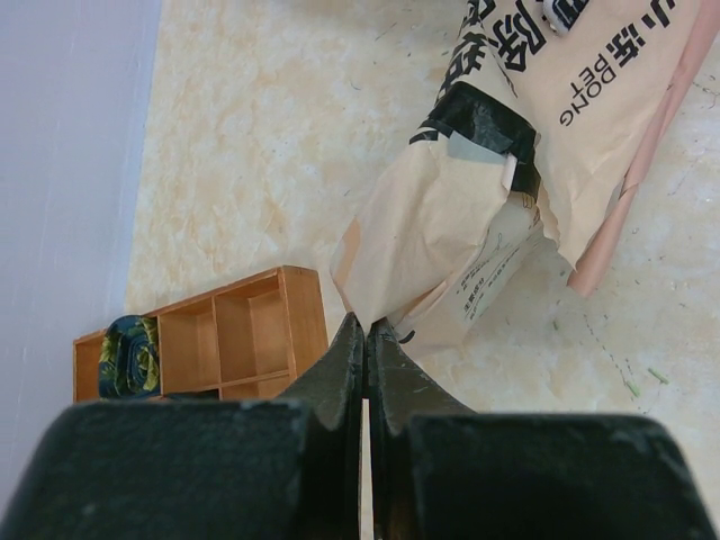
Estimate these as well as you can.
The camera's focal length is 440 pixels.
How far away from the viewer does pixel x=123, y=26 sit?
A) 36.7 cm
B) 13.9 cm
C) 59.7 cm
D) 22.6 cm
C)
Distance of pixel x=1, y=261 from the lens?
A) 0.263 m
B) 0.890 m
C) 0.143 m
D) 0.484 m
D)
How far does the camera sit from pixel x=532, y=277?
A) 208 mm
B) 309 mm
B)
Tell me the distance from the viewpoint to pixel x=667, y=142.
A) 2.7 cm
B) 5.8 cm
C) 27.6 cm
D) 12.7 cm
C)
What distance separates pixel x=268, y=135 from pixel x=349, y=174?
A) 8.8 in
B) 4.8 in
B)
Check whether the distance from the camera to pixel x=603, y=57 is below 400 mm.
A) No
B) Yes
B)
